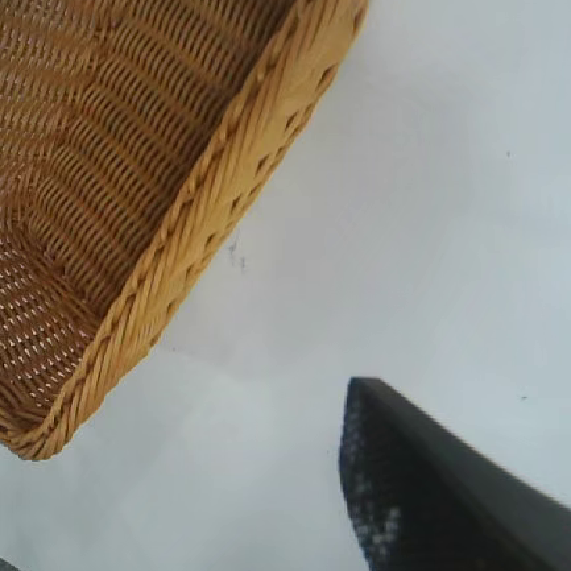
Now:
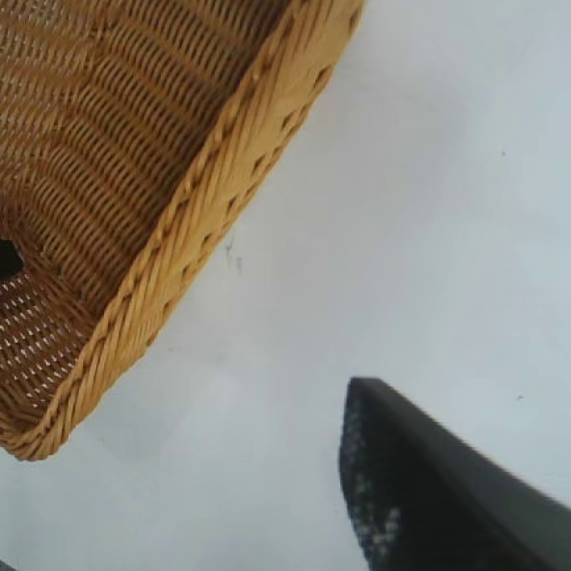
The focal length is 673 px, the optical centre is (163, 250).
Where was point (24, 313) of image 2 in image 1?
[28, 312]
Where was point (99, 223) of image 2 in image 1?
[103, 222]
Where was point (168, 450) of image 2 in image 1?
[170, 450]
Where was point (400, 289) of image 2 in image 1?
[403, 290]
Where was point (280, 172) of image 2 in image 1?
[283, 172]
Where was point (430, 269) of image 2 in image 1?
[434, 270]
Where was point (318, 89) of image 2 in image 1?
[322, 88]
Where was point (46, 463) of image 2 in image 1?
[48, 463]
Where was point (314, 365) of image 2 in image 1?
[317, 366]
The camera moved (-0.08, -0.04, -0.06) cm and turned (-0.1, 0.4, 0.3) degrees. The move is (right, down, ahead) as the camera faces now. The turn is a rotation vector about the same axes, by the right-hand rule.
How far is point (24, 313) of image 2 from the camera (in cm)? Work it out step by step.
Match in image 1: (28, 312)
Lens distortion: small
Corrected for the turn = (28, 312) rotated by (0.1, -0.4, -0.3) degrees = (23, 312)
Parallax in x = 23 - 24 = -1 px, too small to triangulate
Depth by eye ~ 36.5 cm
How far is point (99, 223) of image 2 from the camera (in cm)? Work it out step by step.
Match in image 1: (103, 222)
Lens distortion: small
Corrected for the turn = (103, 222) rotated by (0.1, -0.4, -0.3) degrees = (98, 221)
Parallax in y = 221 - 223 = -2 px, too small to triangulate
Depth by eye ~ 37.8 cm
